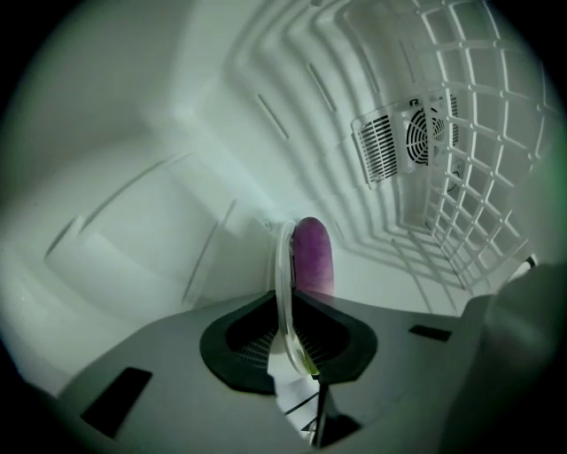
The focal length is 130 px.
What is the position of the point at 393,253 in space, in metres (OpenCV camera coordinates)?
(0.211, 0.053, 0.217)

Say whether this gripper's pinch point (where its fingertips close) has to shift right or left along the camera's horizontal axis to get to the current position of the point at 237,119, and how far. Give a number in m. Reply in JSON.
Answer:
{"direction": "left", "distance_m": 0.059}

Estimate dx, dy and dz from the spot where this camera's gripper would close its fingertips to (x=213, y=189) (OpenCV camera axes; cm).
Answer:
(-8.1, -9.1, 1.3)

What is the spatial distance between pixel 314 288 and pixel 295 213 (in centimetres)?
11.9

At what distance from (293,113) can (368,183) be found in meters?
0.14

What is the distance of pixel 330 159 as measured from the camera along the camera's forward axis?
0.506 ft

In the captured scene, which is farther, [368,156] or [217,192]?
[368,156]

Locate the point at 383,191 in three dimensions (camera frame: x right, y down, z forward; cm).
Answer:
(15.6, -5.6, 18.3)

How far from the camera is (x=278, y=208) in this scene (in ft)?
0.65

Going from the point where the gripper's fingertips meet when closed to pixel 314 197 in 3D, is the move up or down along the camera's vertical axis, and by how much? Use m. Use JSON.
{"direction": "up", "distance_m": 0.096}

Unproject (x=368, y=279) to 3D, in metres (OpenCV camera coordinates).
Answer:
(0.158, 0.102, 0.220)

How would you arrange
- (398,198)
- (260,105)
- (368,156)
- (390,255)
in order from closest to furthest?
1. (260,105)
2. (368,156)
3. (398,198)
4. (390,255)

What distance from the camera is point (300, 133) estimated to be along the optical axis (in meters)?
0.13

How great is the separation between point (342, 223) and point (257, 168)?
0.17m

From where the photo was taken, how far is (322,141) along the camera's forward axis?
5.48 inches

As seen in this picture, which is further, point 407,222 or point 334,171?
point 407,222

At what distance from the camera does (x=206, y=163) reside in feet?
0.39

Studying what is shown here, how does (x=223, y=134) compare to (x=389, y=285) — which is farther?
(x=389, y=285)

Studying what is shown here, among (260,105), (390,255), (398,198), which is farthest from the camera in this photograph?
(390,255)

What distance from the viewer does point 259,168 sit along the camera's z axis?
157mm

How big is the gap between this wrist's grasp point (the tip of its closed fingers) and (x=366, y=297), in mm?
183

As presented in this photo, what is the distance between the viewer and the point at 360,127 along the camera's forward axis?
0.407 feet

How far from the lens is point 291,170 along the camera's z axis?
0.16 metres

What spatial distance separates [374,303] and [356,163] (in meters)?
0.23

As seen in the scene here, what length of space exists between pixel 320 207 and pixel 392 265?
0.586ft

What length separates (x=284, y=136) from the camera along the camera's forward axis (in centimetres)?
13.5

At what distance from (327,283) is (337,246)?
16.1 cm
